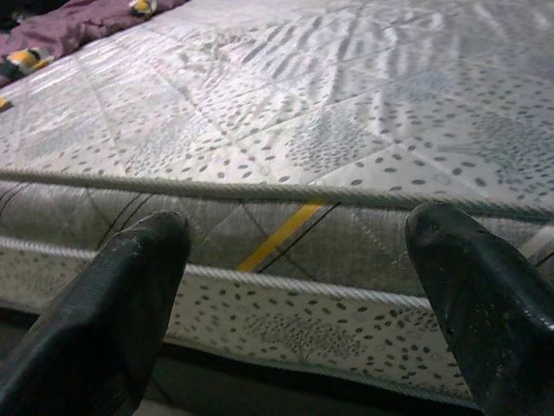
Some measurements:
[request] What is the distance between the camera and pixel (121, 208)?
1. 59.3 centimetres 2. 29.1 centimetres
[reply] 2. 29.1 centimetres
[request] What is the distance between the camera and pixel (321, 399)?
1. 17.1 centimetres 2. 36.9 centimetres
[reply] 2. 36.9 centimetres
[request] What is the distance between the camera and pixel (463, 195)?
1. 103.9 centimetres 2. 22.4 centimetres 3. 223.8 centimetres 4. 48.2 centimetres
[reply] 2. 22.4 centimetres
